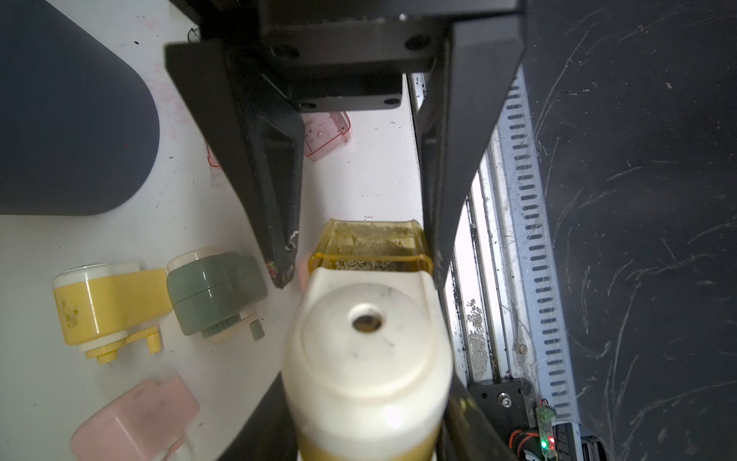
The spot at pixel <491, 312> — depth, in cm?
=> Approximately 29.4 cm
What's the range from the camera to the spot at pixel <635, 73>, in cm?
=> Approximately 29.1 cm
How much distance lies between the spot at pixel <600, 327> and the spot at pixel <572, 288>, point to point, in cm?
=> Approximately 5.1 cm
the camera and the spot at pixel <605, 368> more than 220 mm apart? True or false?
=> True
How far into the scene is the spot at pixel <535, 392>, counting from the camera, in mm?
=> Approximately 284 mm
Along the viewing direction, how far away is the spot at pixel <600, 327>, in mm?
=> Approximately 286 mm
